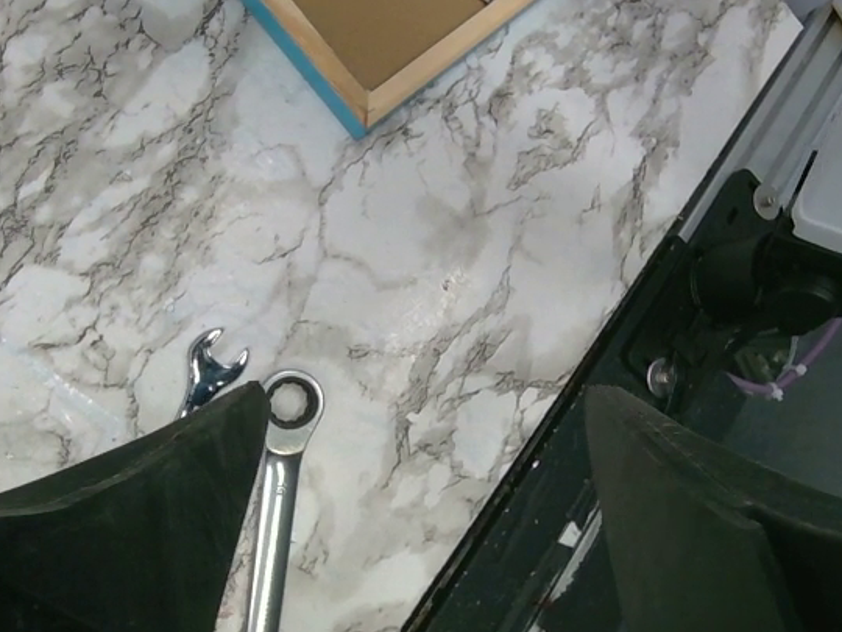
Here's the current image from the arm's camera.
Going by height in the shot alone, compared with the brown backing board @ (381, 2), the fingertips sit lower.
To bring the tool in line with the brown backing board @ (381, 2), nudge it left.
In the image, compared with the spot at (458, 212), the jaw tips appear lower.
